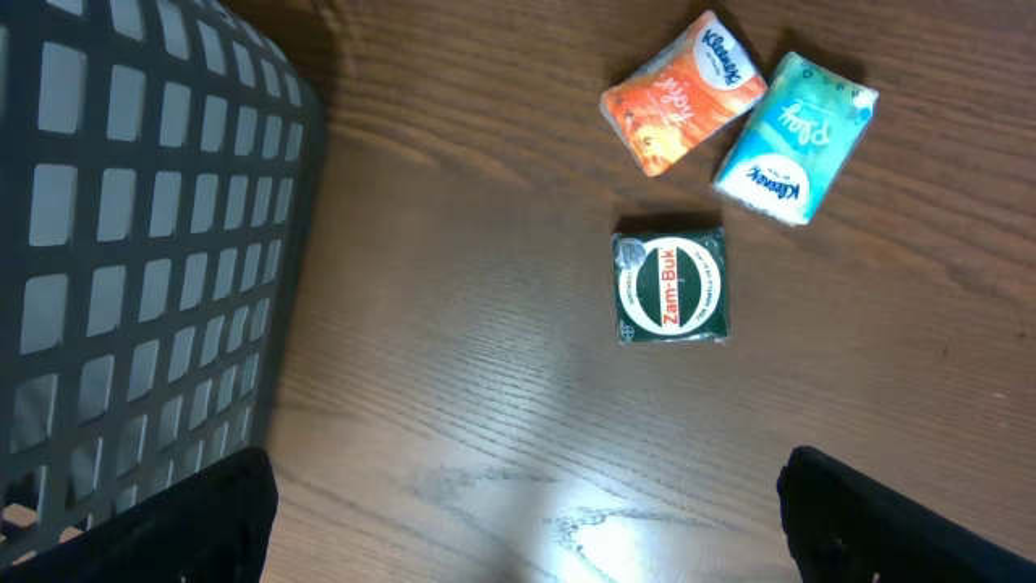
Q: Distance of the green Zam-Buk box from the lens?
A: 11.5 inches
Q: How long is the orange Kleenex pack at pixel [700, 83] in actual size?
A: 2.9 inches
Q: Tell me the width of the teal tissue pack at pixel [806, 123] in the real world.
A: 2.0 inches
